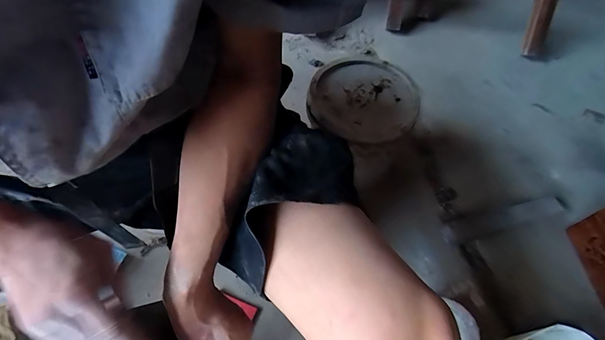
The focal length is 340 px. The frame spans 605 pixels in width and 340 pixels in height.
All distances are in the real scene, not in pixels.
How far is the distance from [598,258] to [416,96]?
401 mm

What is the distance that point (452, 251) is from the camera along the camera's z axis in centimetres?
61.1

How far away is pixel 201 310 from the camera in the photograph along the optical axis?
334 millimetres

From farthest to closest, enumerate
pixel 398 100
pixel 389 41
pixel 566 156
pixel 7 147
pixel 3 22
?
pixel 389 41
pixel 566 156
pixel 398 100
pixel 7 147
pixel 3 22

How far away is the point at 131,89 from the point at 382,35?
879 mm

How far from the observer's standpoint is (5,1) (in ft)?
0.539

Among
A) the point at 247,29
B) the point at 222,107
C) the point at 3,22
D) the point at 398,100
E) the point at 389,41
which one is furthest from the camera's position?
the point at 389,41

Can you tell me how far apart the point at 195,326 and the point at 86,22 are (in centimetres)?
26.9

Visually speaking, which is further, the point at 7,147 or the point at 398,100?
the point at 398,100

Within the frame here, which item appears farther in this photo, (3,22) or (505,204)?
(505,204)

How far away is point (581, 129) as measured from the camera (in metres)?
0.829

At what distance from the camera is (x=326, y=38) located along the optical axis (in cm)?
96.1

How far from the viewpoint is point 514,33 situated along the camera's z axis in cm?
101.2

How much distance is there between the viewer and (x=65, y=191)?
0.385m

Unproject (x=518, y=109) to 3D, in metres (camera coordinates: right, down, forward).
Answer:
(0.560, -0.157, 0.878)

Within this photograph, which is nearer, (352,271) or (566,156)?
(352,271)

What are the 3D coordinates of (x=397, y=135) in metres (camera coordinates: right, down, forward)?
(0.144, -0.052, 0.515)

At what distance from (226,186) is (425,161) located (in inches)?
20.96

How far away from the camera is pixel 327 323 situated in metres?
0.301

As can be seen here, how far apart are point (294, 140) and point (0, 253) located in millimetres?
273

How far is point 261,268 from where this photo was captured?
1.105 feet

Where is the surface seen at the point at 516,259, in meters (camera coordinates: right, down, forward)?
(0.381, 0.159, 0.600)

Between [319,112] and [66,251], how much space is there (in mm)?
390
